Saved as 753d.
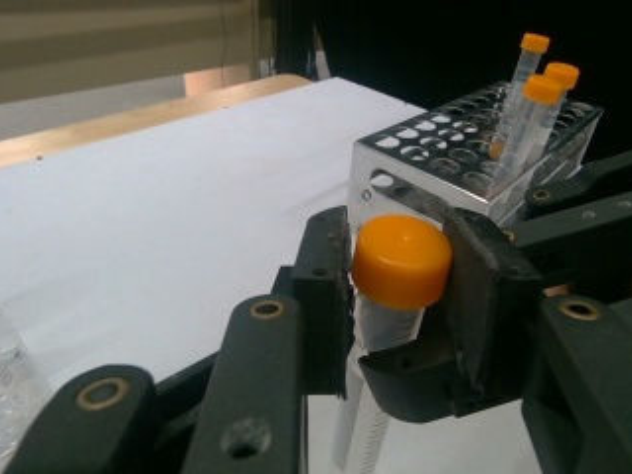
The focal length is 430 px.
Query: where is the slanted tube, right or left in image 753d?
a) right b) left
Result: a
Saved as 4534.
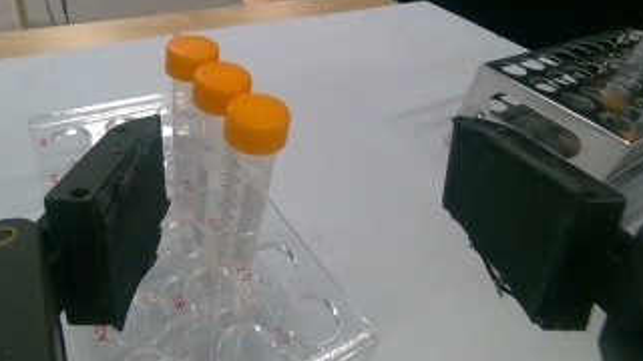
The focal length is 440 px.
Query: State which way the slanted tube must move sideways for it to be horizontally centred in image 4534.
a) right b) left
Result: a
